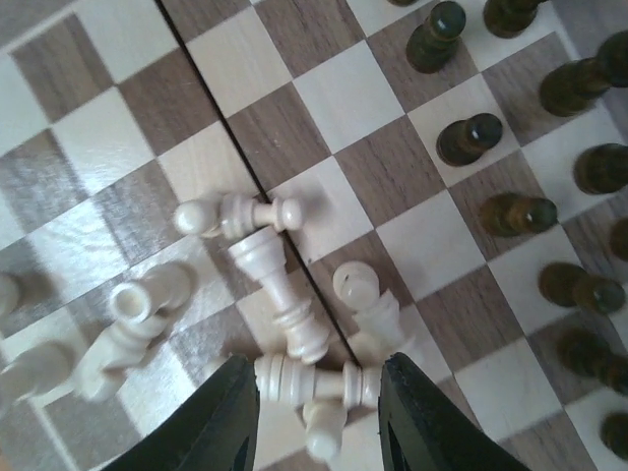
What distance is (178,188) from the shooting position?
0.482 feet

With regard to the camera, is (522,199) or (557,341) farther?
(557,341)

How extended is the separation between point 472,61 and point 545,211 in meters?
0.061

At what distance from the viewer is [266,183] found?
0.145 metres

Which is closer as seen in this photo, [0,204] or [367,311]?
[367,311]

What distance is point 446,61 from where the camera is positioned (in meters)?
0.137

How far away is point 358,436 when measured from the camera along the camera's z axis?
0.149 meters

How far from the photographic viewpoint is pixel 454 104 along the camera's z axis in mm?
141

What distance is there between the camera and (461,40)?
140 millimetres

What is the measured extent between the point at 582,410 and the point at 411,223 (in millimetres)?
94

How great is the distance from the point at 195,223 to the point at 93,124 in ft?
0.214

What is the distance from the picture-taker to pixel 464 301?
0.475 feet

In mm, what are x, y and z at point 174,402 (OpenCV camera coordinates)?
(-54, 64, 153)

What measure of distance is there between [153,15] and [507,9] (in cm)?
12.3

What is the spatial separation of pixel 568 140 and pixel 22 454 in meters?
0.240

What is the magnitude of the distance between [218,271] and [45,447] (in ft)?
0.331

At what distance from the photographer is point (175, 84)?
145 millimetres

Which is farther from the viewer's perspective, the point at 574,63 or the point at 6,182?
the point at 6,182

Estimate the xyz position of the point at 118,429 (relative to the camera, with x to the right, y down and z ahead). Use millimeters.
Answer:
(-77, 76, 155)

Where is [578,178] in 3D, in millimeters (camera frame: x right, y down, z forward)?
(93, -20, 139)

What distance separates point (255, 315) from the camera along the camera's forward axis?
149 millimetres
